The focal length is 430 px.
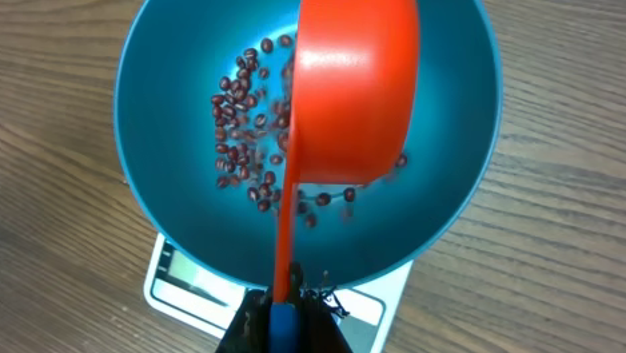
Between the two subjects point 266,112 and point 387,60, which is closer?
point 387,60

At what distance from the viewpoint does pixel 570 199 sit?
0.26 meters

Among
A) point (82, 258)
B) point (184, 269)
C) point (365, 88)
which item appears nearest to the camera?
point (365, 88)

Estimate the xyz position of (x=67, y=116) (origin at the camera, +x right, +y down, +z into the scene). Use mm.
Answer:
(-182, -44, 311)

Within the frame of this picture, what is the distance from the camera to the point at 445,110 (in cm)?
20.8

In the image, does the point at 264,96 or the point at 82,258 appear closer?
the point at 264,96

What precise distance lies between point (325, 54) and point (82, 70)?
285 mm

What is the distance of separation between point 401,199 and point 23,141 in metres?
0.28

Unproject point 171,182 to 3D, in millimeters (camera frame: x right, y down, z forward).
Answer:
(-70, 3, 211)

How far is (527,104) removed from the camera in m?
0.26

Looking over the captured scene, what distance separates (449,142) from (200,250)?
0.12 m

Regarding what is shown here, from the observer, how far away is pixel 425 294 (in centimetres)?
26.8

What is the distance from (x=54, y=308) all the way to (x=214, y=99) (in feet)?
0.65

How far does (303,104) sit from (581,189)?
22.8 cm

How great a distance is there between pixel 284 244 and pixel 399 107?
4.1 centimetres

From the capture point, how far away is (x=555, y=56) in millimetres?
263

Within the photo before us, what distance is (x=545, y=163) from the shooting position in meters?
0.26

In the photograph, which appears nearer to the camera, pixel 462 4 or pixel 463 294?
pixel 462 4

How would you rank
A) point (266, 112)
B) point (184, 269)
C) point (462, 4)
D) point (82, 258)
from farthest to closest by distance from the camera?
point (82, 258) → point (184, 269) → point (266, 112) → point (462, 4)

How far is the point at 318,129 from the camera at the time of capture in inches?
3.86

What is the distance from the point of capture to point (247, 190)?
24.2 centimetres

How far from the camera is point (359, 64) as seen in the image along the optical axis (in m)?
0.09

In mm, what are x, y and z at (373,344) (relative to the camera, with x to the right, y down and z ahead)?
(34, 95, 253)
